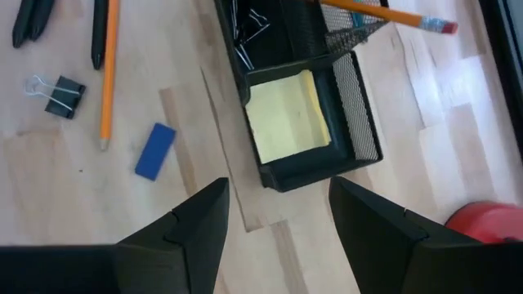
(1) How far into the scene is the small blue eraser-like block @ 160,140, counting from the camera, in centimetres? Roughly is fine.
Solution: 24 cm
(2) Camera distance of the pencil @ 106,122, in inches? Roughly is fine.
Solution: 9 in
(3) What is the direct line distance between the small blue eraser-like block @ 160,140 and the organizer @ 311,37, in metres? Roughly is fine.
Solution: 0.18 m
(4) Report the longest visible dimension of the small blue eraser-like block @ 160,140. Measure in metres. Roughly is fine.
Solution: 0.05 m
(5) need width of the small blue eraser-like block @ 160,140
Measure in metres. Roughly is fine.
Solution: 0.02 m
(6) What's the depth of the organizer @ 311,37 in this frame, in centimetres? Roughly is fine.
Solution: 27 cm
